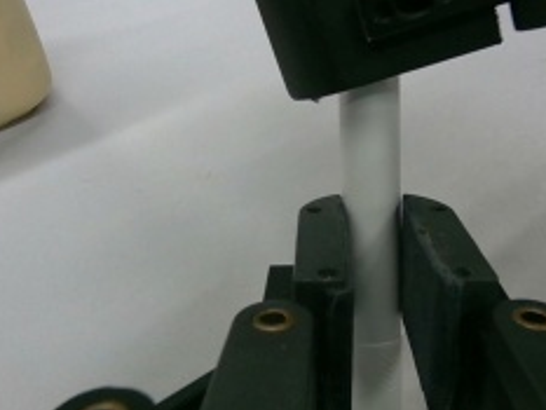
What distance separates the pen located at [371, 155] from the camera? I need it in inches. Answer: about 3.5 in
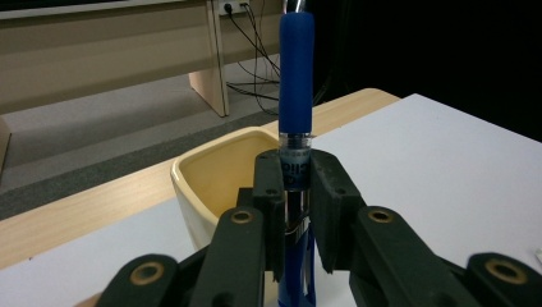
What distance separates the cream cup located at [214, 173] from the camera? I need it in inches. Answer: about 8.9 in
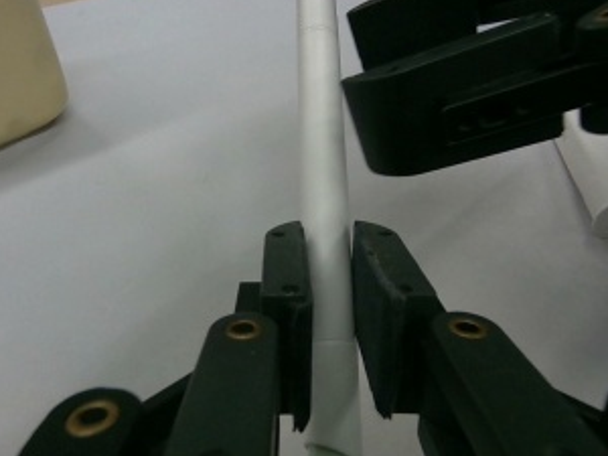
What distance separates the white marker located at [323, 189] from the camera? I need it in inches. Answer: about 4.0 in
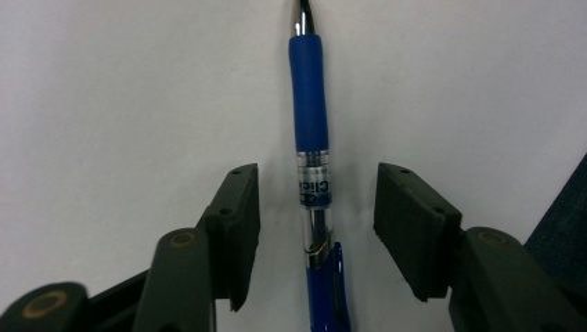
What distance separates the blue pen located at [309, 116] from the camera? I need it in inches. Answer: about 4.0 in
